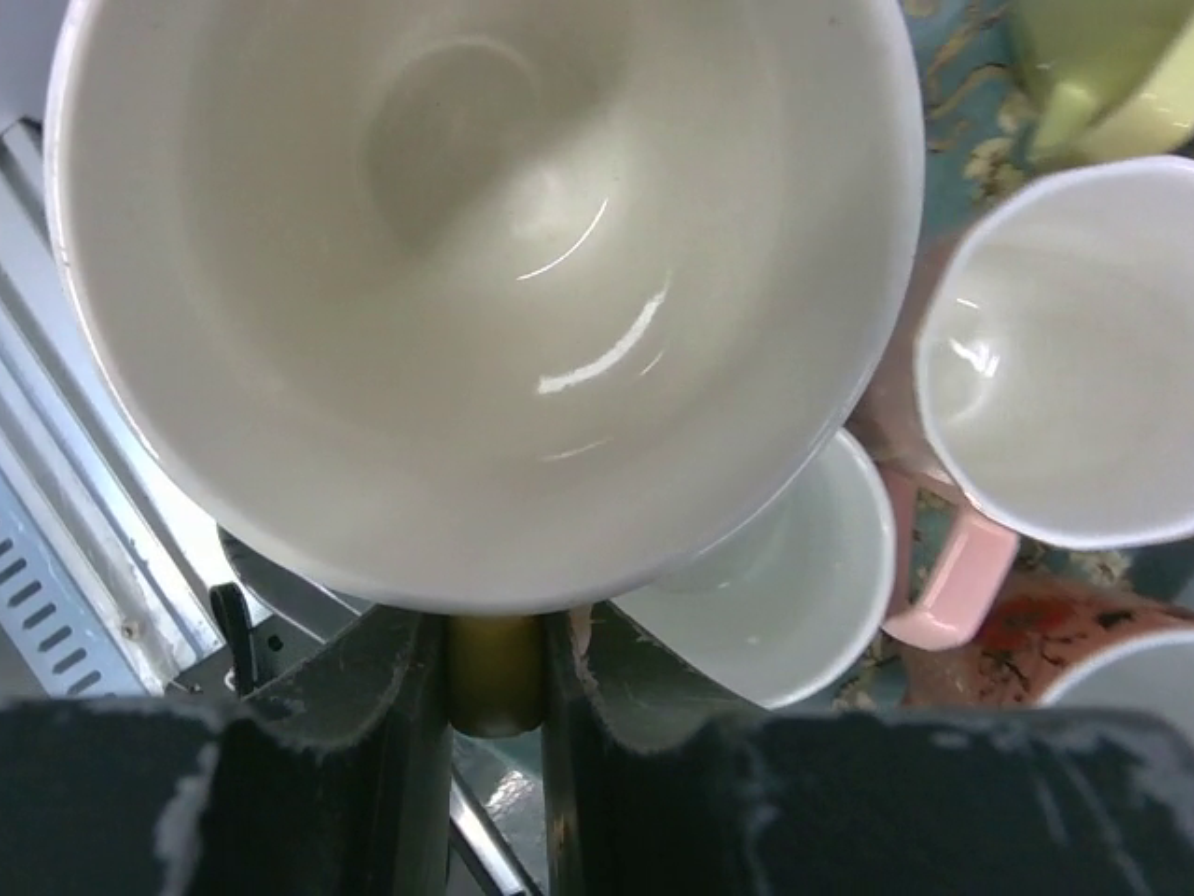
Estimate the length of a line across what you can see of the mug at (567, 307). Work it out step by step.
True span ≈ 8.0 cm
Endpoints: (79, 307), (896, 307)
Span in the image = 896 - 79 = 817 px
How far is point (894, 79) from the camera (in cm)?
7.5
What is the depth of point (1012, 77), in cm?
26.8
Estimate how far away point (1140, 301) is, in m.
0.196
